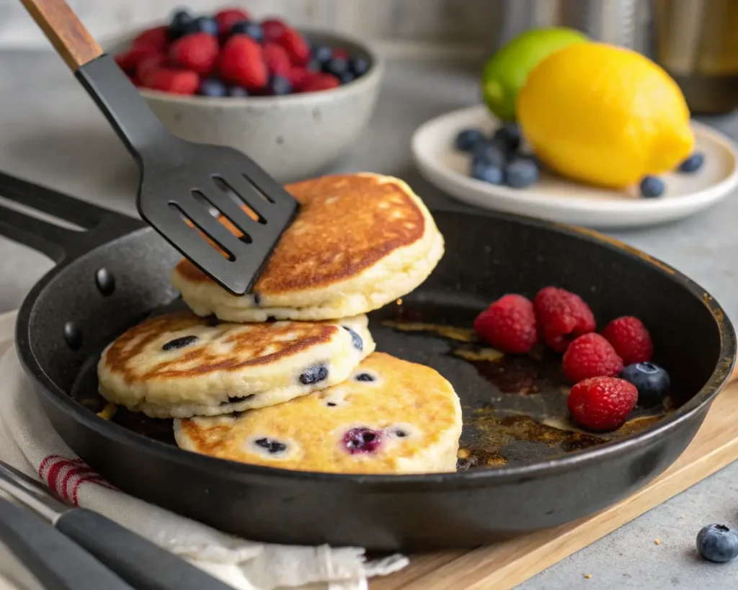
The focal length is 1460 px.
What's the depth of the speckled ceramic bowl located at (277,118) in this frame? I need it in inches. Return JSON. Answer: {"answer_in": 25.6}
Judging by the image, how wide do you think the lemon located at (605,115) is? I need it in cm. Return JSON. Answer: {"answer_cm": 6.2}
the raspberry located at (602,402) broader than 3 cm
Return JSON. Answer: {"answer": false}
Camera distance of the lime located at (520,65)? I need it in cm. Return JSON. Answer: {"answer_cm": 72.5}
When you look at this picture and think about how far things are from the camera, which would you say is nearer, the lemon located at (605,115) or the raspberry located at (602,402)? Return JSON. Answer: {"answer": "raspberry"}
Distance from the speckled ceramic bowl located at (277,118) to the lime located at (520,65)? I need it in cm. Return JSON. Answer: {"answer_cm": 14.3}
